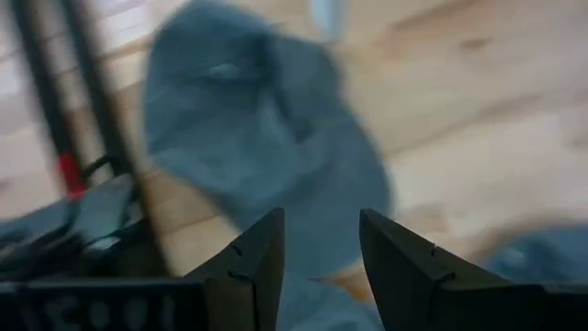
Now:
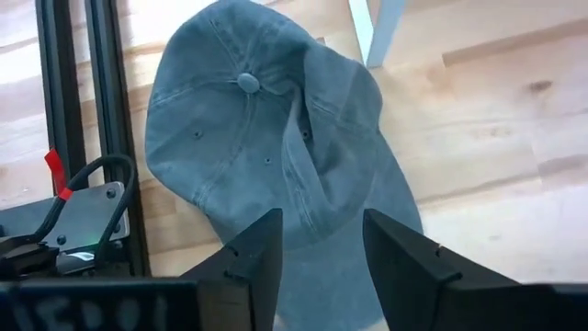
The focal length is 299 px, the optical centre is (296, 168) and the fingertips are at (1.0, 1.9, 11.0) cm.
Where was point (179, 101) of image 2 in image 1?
[165, 98]
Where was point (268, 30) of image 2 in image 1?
[232, 27]
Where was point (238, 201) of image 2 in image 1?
[233, 177]
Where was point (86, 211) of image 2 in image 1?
[99, 205]
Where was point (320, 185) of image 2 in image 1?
[300, 153]
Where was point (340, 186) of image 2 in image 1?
[316, 150]
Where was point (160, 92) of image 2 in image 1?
[151, 90]
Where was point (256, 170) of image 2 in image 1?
[244, 148]
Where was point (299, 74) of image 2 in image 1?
[268, 61]
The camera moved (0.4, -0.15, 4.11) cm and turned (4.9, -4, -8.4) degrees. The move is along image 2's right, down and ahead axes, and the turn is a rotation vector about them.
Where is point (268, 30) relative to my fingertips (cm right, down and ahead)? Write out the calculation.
In image 1: (232, 27)
Lens distortion: small
With the camera's turn undone = (232, 27) rotated by (-4.9, 4, 8.4) degrees = (274, 52)
Shift in y = 52 - 30 = 22 px
Pixels from centre = 52 - 168 = -116 px
Depth = (focal length · move down - pixels from centre · move ahead) / shift = (299 · (-0.15) - (-116) · 4.11) / 22 = (-44.85 - (-476.76)) / 22 = 431.91 / 22 = 19.6 cm
Right of the camera = (x - centre x) · depth / focal length = (268 - 296) · 19.6 / 299 = -1.8 cm
Down from the camera = (y - centre y) · depth / focal length = (30 - 168) · 19.6 / 299 = -9.0 cm
Offset = (right, down, depth) - fingertips = (-1.8, -9.0, 19.6) - (1.0, 1.9, 11.0) = (-2.8, -10.9, 8.6) cm
If I closed now, would that point be between the fingertips? no
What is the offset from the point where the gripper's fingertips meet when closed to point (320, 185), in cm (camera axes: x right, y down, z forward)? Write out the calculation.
In image 1: (300, 153)
Lens distortion: small
With the camera's turn undone = (300, 153) rotated by (-4.9, 4, 8.4) degrees = (321, 181)
Shift in y = 181 - 185 = -4 px, too small to triangulate
Depth ≈ 22.2 cm
Right of the camera = (x - centre x) · depth / focal length = (320 - 296) · 22.2 / 299 = 1.8 cm
Down from the camera = (y - centre y) · depth / focal length = (185 - 168) · 22.2 / 299 = 1.3 cm
Offset = (right, down, depth) - fingertips = (1.8, 1.3, 22.2) - (1.0, 1.9, 11.0) = (0.8, -0.6, 11.2) cm
If I closed now, would that point be between the fingertips? no
